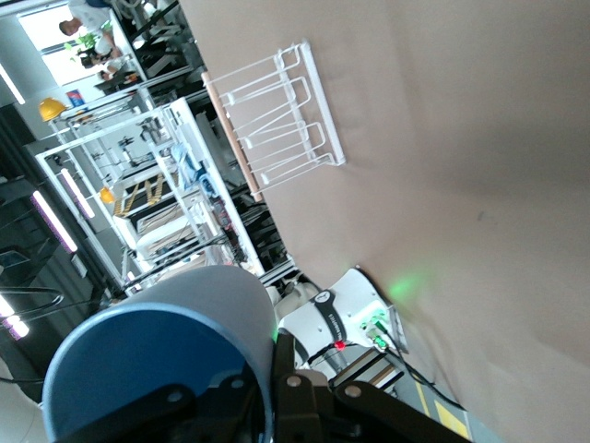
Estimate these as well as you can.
the surface at x=478, y=109 vs the surface at x=149, y=297 farther - The surface at x=478, y=109.
closer to viewer the surface at x=369, y=268 vs the surface at x=435, y=192 - The surface at x=435, y=192.
